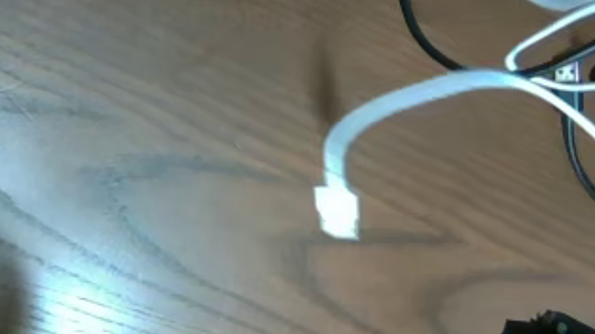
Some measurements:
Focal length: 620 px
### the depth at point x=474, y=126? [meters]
Somewhere near 0.365 meters.

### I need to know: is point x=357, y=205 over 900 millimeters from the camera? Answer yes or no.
No

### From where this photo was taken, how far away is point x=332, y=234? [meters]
It's about 0.357 meters away.

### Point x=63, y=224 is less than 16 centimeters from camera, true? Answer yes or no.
No

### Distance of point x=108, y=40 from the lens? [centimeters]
About 29.0 centimeters.

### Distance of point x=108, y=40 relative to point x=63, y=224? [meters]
That's roughly 0.098 meters.

